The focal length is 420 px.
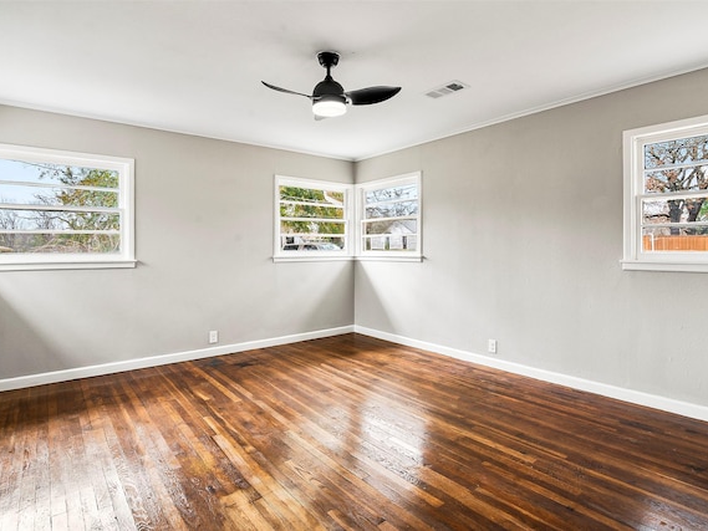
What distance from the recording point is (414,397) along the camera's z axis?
3.65 meters

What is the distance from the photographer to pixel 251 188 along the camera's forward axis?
17.5 ft

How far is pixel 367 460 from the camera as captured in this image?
2555 millimetres

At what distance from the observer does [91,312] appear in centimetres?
425

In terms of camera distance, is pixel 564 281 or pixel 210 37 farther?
pixel 564 281

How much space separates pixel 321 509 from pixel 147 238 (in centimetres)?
358

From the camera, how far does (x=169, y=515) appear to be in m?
2.03

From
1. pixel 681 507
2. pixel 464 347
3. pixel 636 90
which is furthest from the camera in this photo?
pixel 464 347

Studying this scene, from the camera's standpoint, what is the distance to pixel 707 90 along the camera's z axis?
309 centimetres

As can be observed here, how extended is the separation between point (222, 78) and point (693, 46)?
337 centimetres

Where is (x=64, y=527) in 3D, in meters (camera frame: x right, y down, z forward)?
(-1.35, 1.23, 1.94)

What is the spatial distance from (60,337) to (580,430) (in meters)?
4.65

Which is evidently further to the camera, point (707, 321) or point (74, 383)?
point (74, 383)

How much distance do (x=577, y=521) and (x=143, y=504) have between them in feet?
7.01

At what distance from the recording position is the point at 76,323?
417 centimetres

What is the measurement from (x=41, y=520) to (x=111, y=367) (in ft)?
8.49

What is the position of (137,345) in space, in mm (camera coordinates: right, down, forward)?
(-2356, 866, 4533)

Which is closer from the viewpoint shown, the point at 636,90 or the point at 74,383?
the point at 636,90

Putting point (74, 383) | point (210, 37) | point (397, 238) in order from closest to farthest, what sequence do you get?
1. point (210, 37)
2. point (74, 383)
3. point (397, 238)

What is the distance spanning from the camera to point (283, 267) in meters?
5.63

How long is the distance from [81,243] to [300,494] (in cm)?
357

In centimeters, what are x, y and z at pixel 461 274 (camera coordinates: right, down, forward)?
(124, 10, 485)

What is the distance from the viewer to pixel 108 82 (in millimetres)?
3384
